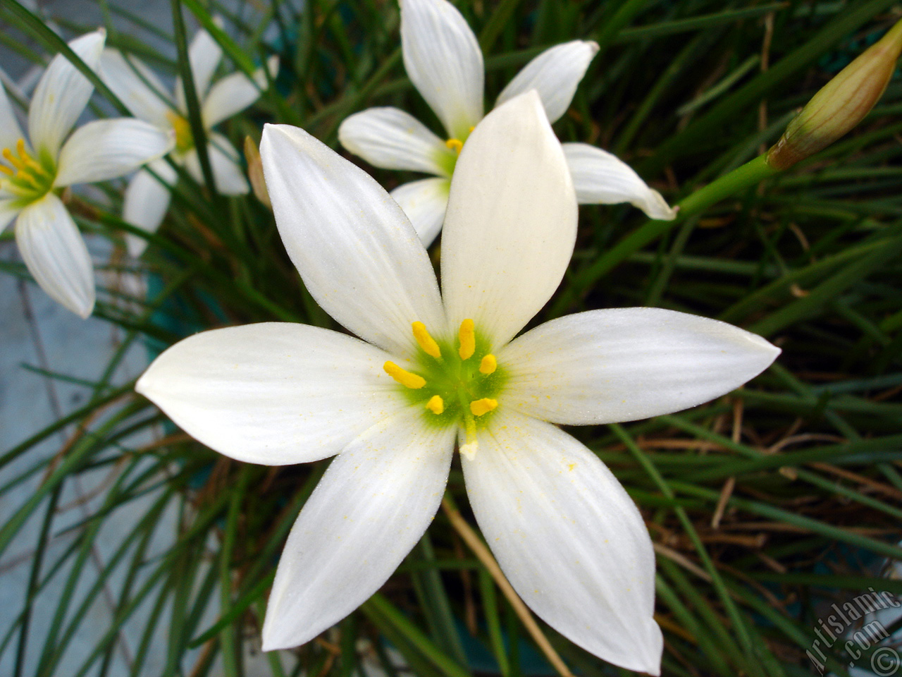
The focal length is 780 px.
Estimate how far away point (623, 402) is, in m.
0.085
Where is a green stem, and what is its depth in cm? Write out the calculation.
Location: (663, 228)
Edges: (551, 310), (764, 161)
Apparent size = √((764 - 551)² + (310 - 161)²) = 260 px
True size ≈ 3.2 cm
Distance = focal length · true size / apparent size = 780 · 3.2 / 260 = 9.6 cm
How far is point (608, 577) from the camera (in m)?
0.080
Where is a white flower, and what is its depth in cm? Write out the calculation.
Location: (175, 120)
Edges: (139, 255), (208, 34)
Apparent size = √((208 - 139)² + (255 - 34)²) = 232 px
True size ≈ 4.4 cm
Distance = focal length · true size / apparent size = 780 · 4.4 / 232 = 14.8 cm
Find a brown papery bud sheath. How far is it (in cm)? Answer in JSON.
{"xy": [256, 171], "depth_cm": 10.1}
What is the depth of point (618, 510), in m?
0.082
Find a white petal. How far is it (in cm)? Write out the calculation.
Location: (627, 364)
Edges: (508, 373), (779, 351)
Apparent size = √((779 - 508)² + (373 - 351)²) = 272 px
True size ≈ 3.0 cm
Distance = focal length · true size / apparent size = 780 · 3.0 / 272 = 8.6 cm
